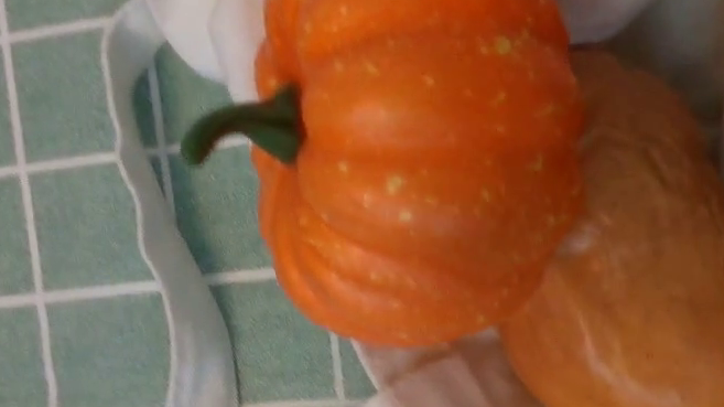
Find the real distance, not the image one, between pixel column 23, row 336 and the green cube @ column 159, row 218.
I can't see the green cube here.

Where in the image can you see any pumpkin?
column 419, row 126

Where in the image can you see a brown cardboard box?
This image doesn't seem to have a brown cardboard box in it.

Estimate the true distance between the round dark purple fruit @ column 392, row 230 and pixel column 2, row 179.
This photo doesn't show any round dark purple fruit.

